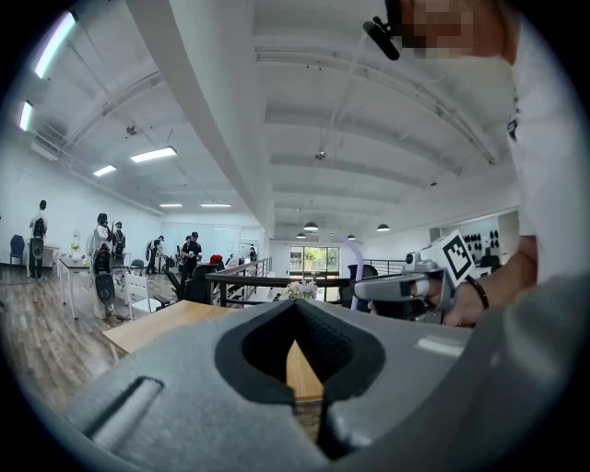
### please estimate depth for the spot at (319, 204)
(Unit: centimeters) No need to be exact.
617

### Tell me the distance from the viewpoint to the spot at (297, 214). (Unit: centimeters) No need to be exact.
678

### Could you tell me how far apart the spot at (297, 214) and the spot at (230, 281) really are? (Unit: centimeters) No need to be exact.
582

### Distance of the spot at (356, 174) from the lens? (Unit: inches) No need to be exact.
160

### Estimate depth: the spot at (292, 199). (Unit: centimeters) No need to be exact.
581

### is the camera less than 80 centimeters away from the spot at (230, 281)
No

